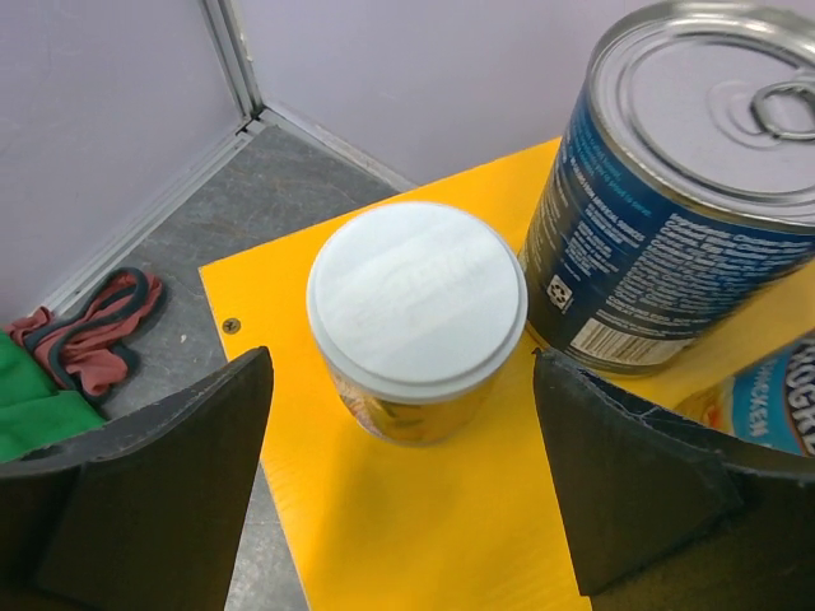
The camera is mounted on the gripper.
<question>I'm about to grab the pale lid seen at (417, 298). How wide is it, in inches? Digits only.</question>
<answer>2.5</answer>
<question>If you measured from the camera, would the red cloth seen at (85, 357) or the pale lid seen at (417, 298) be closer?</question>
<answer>pale lid</answer>
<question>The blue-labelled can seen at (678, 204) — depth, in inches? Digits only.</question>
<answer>4.7</answer>
